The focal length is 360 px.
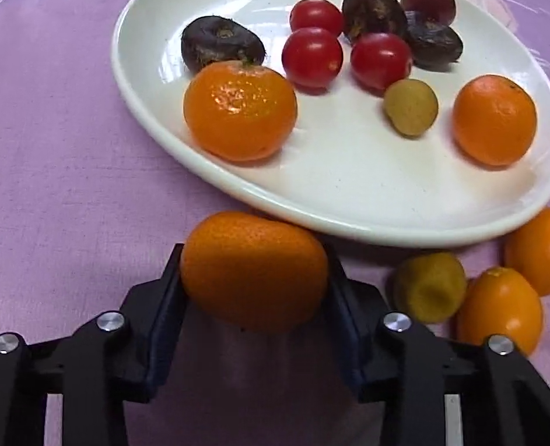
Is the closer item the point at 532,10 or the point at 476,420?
the point at 476,420

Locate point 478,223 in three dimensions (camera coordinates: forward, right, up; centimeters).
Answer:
(10.7, 6.8, -0.3)

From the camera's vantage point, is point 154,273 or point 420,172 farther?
point 420,172

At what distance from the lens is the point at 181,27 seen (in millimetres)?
181

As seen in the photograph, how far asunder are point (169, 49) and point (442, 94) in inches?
6.16

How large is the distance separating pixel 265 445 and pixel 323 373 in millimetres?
32

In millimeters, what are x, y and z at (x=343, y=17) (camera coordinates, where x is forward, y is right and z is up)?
(178, 41, 116)

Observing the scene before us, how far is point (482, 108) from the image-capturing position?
13.4cm

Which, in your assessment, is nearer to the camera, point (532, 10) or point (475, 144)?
point (475, 144)

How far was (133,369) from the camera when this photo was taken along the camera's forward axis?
71 mm

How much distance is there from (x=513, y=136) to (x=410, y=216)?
2.49 inches

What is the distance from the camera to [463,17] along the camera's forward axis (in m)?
0.208

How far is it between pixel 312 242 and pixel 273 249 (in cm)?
1.2

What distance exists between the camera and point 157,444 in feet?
0.320

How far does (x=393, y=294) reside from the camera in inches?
4.81

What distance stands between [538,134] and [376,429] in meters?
0.165

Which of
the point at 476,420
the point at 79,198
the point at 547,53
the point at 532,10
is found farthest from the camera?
the point at 532,10

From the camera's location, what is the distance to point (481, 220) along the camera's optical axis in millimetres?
114

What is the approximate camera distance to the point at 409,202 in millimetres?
143

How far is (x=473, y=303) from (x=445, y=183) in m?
0.062

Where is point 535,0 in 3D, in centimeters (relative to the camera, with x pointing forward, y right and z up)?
(28.7, 32.8, 25.1)

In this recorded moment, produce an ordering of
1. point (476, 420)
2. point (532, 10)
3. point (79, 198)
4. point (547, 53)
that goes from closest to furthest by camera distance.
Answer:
point (476, 420), point (79, 198), point (547, 53), point (532, 10)

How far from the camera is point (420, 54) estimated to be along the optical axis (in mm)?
181
